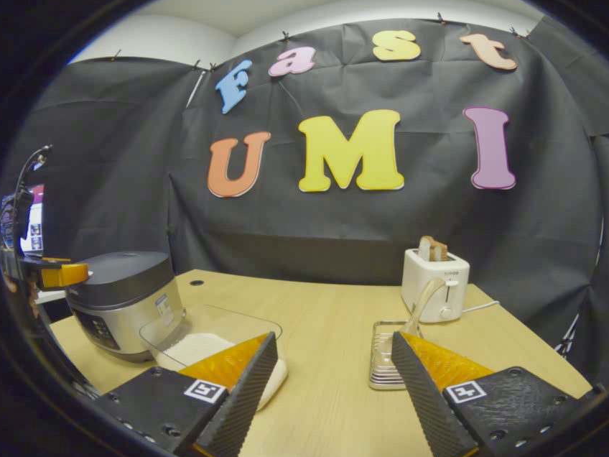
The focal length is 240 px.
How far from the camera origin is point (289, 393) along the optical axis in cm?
26.4

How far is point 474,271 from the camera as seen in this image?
60.7cm

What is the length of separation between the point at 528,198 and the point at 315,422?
830 millimetres

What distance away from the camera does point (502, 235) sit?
541mm

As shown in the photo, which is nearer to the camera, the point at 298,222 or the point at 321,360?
the point at 321,360

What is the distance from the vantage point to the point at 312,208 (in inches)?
31.23

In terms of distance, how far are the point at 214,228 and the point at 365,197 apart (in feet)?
2.091

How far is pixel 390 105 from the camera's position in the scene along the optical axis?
658mm

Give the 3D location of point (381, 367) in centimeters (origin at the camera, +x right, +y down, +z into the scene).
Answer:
(10.5, 22.2, 26.8)

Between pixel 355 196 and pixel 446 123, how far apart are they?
40.6 centimetres

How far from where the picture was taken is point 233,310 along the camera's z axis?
0.592 metres

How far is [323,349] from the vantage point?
0.391 meters

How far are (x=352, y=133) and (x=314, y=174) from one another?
20.6cm

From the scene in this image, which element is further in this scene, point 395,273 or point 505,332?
point 395,273

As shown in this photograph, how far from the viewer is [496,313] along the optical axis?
1.377 ft

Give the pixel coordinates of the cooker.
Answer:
[120, 302]

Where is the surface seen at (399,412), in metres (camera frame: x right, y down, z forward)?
(0.116, 0.269, 0.198)
